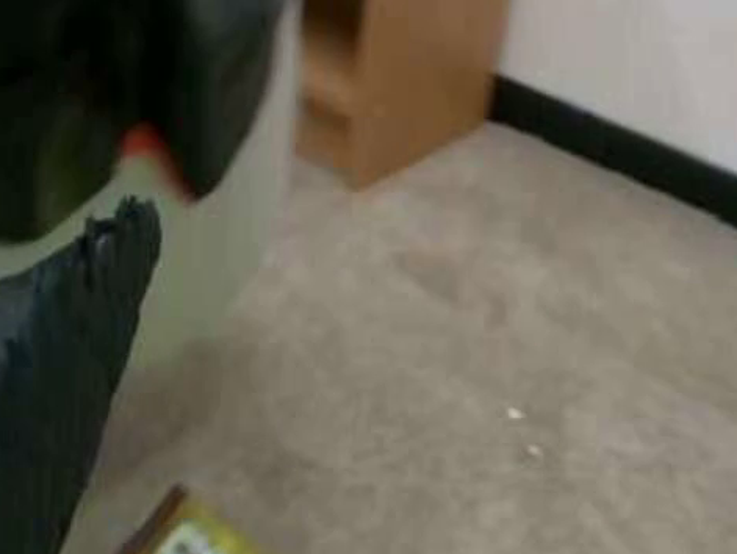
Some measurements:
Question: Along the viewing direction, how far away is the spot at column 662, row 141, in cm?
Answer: 91

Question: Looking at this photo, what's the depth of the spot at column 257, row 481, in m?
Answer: 0.47

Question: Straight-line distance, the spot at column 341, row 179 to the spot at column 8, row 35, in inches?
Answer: 24

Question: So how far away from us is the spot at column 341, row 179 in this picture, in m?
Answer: 0.80

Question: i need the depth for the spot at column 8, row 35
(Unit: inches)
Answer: 7

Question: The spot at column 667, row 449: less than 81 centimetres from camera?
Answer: yes

